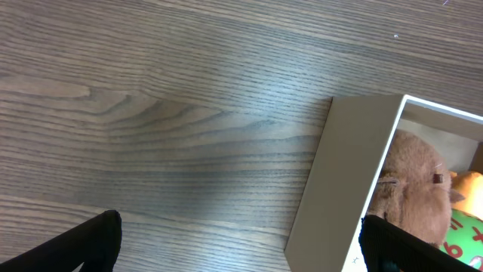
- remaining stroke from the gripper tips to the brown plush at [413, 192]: 65 millimeters
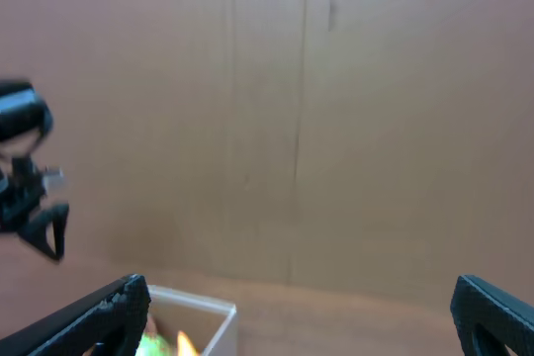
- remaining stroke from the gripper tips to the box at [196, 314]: 274 millimeters
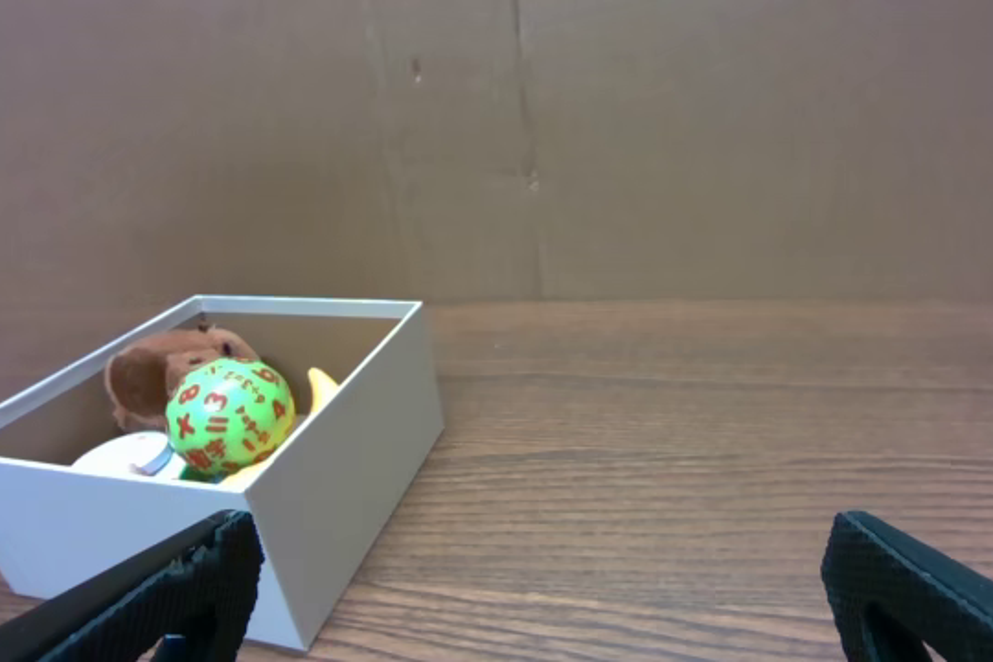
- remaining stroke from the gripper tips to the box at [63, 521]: 138 millimeters
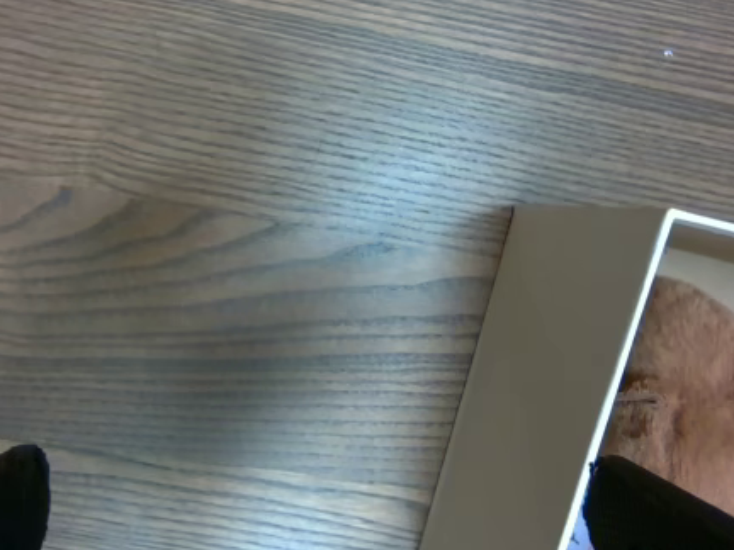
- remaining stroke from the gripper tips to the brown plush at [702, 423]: 62 millimeters
